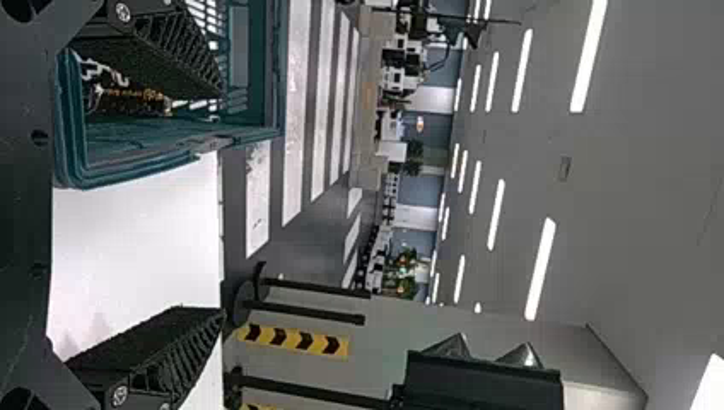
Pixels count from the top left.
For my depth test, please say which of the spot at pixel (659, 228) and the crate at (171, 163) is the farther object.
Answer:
the spot at pixel (659, 228)
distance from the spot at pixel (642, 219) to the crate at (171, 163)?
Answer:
about 3.08 meters
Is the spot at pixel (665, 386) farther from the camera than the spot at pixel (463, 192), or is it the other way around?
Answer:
the spot at pixel (463, 192)
